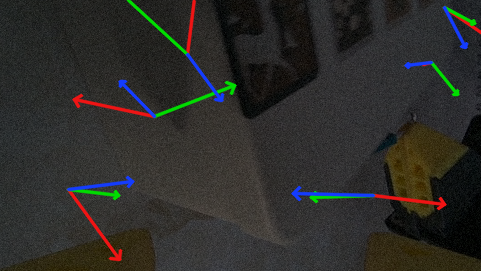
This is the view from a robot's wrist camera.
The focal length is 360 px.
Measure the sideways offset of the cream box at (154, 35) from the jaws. 1.1 inches to the left
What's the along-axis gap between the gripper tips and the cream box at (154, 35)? 1.1 inches
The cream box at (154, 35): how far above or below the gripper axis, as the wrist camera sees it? 2.0 inches up
